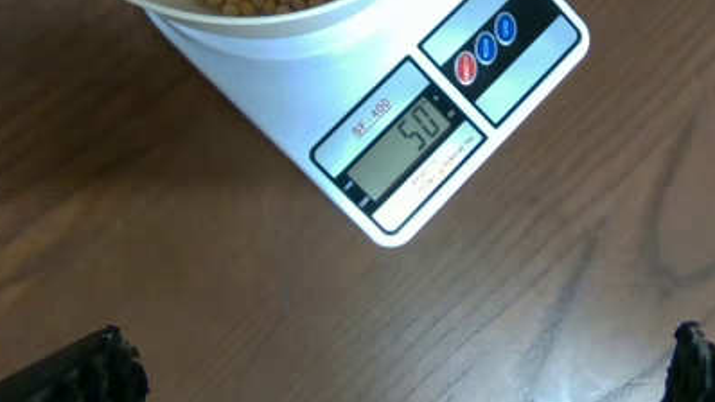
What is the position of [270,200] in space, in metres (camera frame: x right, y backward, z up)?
(-0.041, -0.288, 0.001)

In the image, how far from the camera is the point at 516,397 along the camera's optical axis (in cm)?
28.3

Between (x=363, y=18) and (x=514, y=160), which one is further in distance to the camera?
(x=514, y=160)

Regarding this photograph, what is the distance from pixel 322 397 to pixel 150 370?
80 mm

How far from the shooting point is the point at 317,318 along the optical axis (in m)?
0.284

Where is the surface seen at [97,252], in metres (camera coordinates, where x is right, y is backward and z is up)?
(-0.120, -0.285, -0.023)

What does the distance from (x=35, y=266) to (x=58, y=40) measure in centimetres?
10.9

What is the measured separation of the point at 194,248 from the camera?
11.24 inches

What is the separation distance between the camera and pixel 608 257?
288 mm

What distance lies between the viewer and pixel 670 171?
0.958 feet

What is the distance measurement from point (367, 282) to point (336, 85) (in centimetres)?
9.5

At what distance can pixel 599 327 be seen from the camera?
28.6 centimetres

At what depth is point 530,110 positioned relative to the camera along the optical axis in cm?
27.8

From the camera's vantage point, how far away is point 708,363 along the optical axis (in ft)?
0.286

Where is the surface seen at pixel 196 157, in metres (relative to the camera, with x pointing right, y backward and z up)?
(-0.077, -0.288, 0.022)

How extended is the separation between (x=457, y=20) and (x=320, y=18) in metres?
0.098

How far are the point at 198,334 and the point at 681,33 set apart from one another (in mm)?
293

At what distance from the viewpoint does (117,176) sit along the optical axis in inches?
11.31

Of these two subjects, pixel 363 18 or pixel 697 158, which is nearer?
pixel 363 18

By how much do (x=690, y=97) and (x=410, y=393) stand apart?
21.2cm
